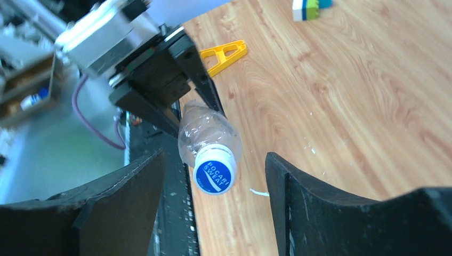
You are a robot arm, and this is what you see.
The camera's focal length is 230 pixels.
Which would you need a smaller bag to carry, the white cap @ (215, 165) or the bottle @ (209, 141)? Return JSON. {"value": "the white cap"}
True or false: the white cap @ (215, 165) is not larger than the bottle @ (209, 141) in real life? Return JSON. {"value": "true"}
